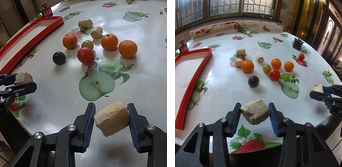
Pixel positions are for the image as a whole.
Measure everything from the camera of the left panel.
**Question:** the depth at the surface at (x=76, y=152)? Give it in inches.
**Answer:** About 3 in.

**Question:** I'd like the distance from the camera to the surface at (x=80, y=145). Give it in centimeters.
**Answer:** About 7 cm.

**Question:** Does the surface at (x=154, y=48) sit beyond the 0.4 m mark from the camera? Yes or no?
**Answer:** No.

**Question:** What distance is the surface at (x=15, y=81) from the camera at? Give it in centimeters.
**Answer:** About 17 cm.

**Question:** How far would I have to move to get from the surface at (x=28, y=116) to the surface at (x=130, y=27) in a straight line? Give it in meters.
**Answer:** About 0.31 m.

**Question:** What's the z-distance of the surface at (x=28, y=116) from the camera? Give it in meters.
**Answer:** About 0.19 m.

